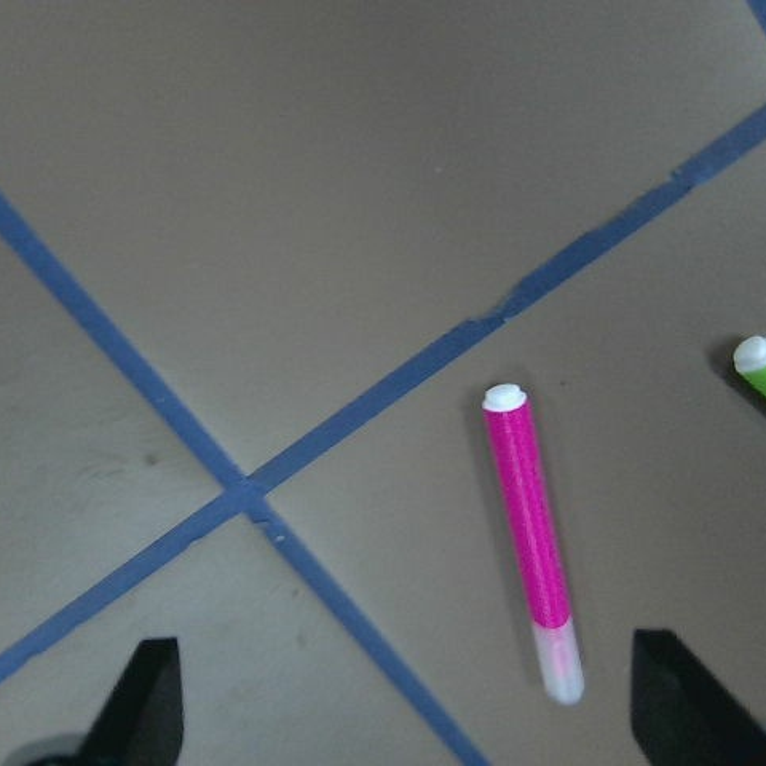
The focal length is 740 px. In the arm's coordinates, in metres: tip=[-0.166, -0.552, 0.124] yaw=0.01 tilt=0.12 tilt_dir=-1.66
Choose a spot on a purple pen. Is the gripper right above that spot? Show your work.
Purple pen: at (508, 407)
Where the gripper would land: (382, 464)
Gap right in the image ~ 0.044 m
Gap up in the image ~ 0.025 m
Image right, in the arm's axes = (cos(yaw), sin(yaw)) = (cos(0.01), sin(0.01)) = (1.000, 0.010)
Image up, in the arm's axes = (-sin(yaw), cos(yaw)) = (-0.010, 1.000)
Move = gap right * image right + gap up * image up = 0.044 * (1.000, 0.010) + 0.025 * (-0.010, 1.000) = (0.044, 0.025) m
Goal = tip + move = (-0.166, -0.552) + (0.044, 0.025) = (-0.122, -0.527) m
Length of the move = sqrt(0.044**2 + 0.025**2) = 0.051 m
Lined up (within 0.02 m)? 0.051 >= 0.02, so no
